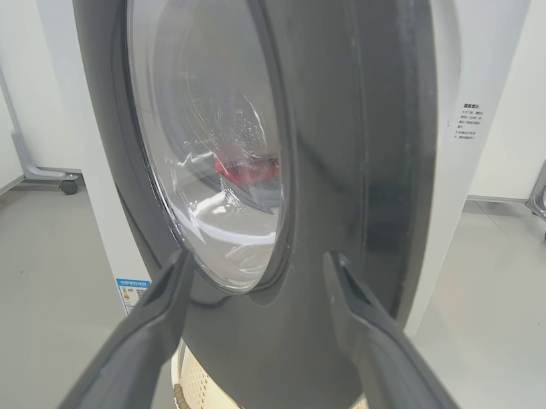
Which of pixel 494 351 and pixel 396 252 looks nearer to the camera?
pixel 396 252

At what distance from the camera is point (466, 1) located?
37.6cm

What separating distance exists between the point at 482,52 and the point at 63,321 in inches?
34.49

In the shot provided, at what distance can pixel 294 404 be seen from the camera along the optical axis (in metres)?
0.188

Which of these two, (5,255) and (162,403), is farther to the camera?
(5,255)

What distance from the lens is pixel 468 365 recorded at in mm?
614

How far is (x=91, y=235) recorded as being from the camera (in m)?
0.981

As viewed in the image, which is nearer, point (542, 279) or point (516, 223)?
point (542, 279)

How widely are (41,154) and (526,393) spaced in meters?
1.568

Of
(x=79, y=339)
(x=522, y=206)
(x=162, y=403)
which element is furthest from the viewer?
(x=522, y=206)

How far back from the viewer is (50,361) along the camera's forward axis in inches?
23.02

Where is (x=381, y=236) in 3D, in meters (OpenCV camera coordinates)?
(0.037, 0.011, 0.113)

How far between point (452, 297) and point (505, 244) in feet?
1.214

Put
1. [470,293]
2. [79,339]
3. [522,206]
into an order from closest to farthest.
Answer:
1. [79,339]
2. [470,293]
3. [522,206]

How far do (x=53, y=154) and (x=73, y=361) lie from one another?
89.3cm

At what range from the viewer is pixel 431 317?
0.722 metres

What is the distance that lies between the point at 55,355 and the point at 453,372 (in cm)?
76.9

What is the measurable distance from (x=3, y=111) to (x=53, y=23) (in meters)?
0.910

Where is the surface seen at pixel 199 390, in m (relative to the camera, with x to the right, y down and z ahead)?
(-0.118, 0.298, 0.496)

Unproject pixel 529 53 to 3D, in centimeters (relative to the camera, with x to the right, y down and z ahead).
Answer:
(69.5, -41.0, 90.0)

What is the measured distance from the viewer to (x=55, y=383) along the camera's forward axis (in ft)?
1.791

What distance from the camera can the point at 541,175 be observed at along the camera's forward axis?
1.070 meters

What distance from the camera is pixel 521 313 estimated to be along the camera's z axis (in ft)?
2.448
